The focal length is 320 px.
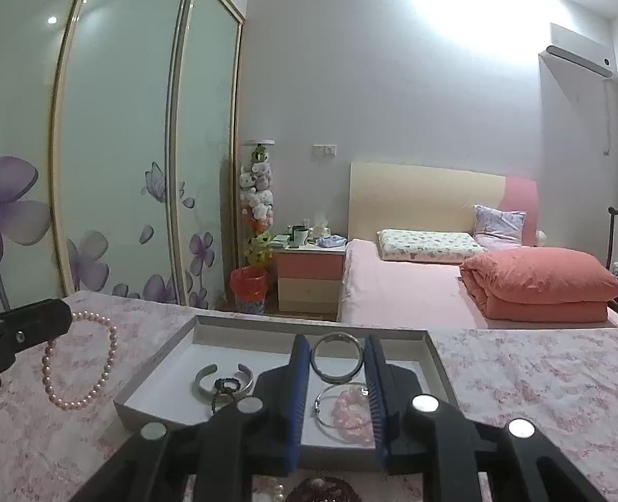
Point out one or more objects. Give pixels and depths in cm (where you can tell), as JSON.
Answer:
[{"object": "silver cuff", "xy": [224, 380], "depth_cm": 33.7}, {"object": "thin silver ring", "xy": [349, 409]}, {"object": "grey shallow tray", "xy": [156, 359], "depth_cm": 32.8}, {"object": "silver bangle", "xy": [337, 356]}, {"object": "dark red bead bracelet", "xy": [323, 500]}]

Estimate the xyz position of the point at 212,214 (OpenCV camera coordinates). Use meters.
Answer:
(-0.654, -0.246, 2.085)

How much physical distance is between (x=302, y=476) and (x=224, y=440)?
0.690 ft

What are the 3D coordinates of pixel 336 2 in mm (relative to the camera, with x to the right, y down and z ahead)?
(161, -1976, 1972)

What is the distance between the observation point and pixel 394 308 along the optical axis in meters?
1.254

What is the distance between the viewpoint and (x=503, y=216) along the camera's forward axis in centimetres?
199.8

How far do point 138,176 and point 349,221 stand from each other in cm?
146.9

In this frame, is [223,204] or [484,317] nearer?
[484,317]

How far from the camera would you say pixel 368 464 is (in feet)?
0.693

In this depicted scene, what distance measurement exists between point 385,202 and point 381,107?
714 millimetres

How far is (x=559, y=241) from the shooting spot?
6.867 feet

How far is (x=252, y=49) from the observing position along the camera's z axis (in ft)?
7.049

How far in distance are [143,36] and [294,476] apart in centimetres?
167.1

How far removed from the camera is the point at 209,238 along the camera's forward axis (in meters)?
2.057

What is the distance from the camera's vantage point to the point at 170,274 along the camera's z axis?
1639 mm

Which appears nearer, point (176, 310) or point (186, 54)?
point (176, 310)

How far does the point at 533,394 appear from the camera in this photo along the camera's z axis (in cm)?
28.1

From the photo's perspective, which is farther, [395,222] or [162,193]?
[395,222]
